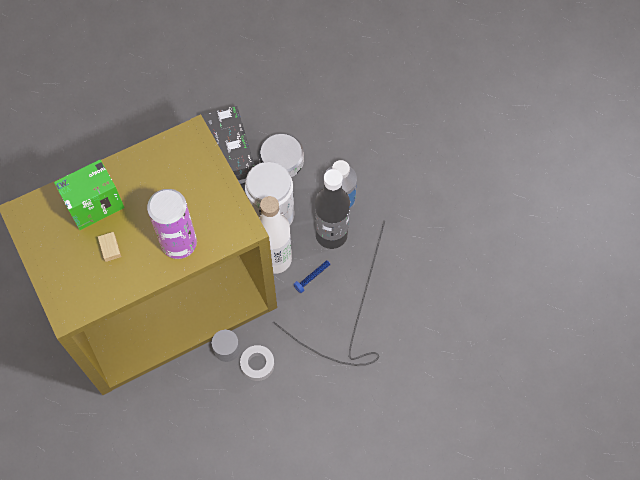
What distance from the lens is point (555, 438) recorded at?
167.4 cm

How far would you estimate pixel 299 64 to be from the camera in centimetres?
196.9

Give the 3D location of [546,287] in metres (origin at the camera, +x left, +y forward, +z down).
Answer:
(-0.410, 1.782, 0.086)

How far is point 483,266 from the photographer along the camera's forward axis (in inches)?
70.80

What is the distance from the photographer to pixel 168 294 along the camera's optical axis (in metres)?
1.757

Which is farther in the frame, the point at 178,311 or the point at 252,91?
the point at 252,91

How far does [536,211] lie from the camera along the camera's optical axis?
1842mm

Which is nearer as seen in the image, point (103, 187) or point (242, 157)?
point (103, 187)

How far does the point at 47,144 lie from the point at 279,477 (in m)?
0.780

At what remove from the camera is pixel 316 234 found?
1798mm

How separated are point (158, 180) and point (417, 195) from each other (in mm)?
554

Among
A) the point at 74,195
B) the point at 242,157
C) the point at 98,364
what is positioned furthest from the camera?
the point at 242,157

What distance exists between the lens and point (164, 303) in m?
1.750

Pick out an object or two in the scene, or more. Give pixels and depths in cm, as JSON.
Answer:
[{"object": "jar", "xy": [270, 185], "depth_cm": 170.6}, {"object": "bottle", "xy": [276, 233], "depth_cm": 164.9}]

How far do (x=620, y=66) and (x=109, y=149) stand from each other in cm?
102.2

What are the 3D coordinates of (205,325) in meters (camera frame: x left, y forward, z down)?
(0.202, 1.734, 0.150)

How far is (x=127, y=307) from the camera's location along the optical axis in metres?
1.435

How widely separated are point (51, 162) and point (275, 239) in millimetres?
513
